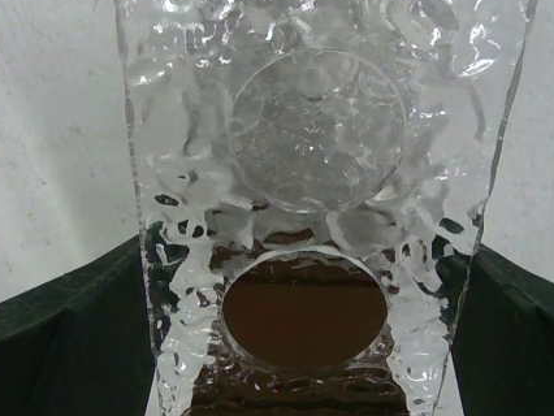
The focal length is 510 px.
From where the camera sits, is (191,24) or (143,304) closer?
(191,24)

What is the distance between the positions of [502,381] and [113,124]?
139 millimetres

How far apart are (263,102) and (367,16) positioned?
0.024 m

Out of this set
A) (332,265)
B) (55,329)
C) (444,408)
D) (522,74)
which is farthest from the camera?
(444,408)

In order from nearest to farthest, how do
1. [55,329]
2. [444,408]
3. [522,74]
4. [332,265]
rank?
1. [55,329]
2. [332,265]
3. [522,74]
4. [444,408]

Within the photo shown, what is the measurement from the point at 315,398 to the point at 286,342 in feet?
0.058

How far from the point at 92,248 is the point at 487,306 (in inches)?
5.84

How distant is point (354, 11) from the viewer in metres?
0.086

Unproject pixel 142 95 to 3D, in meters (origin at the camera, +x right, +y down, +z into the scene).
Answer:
(-0.024, -0.020, 0.093)

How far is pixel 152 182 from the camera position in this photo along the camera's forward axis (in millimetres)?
100

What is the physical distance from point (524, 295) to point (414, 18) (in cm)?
5.4

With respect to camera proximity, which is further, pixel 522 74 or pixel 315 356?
pixel 522 74

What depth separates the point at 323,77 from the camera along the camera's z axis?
9.0cm

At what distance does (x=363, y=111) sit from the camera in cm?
9.2

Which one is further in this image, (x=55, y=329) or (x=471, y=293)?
(x=471, y=293)

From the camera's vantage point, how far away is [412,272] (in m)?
0.105

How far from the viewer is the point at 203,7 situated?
8.6 centimetres

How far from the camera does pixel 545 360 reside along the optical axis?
78 millimetres

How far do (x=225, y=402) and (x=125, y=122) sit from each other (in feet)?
0.321

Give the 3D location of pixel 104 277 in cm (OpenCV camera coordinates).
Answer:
(-3.4, 1.4, 10.5)

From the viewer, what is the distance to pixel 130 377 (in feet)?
0.378

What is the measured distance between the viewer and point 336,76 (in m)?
0.090

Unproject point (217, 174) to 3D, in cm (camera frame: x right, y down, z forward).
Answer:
(-1.1, -0.6, 9.8)
